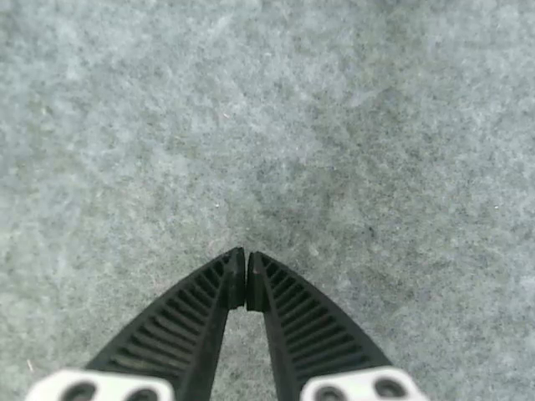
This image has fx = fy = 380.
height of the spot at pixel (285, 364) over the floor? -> 2.5 in
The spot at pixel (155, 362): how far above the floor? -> 2.4 in
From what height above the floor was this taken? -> 5.5 in
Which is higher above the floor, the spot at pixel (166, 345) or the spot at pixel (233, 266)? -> the spot at pixel (166, 345)
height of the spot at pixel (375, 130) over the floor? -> 0.0 in
